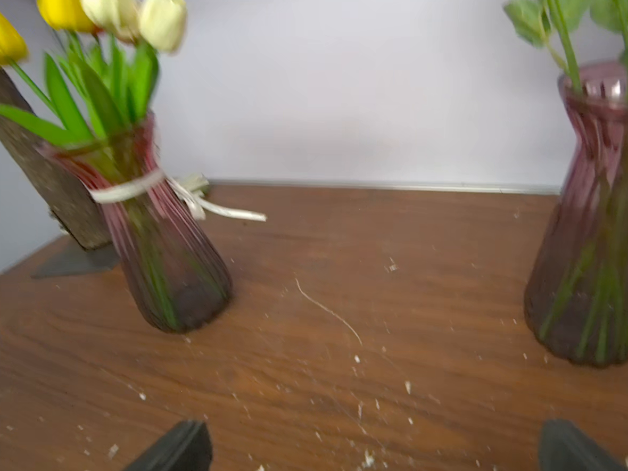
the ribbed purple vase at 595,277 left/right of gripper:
right
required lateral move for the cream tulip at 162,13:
left
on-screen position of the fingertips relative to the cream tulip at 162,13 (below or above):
below
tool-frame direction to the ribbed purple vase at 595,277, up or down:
down
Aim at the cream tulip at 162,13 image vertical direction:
up
